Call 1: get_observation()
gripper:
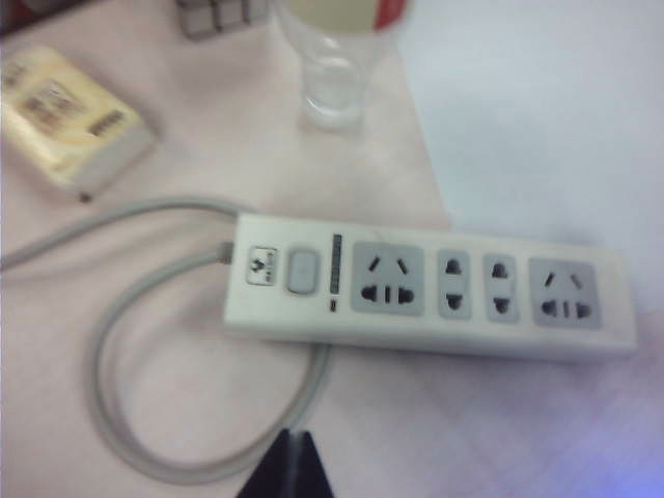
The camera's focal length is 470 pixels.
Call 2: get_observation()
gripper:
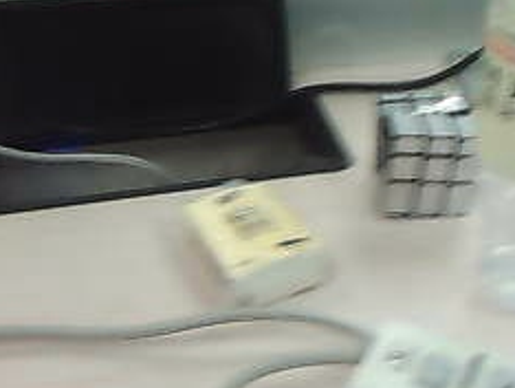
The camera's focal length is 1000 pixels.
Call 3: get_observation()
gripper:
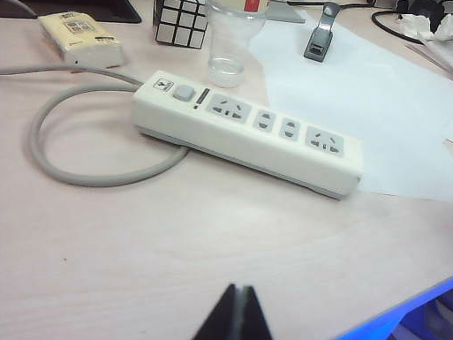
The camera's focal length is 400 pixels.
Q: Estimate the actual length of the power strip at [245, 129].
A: 19.4 cm
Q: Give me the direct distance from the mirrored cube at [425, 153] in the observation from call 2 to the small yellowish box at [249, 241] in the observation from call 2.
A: 12.4 cm
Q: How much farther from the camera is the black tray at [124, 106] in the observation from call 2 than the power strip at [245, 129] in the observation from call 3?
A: 37.7 cm
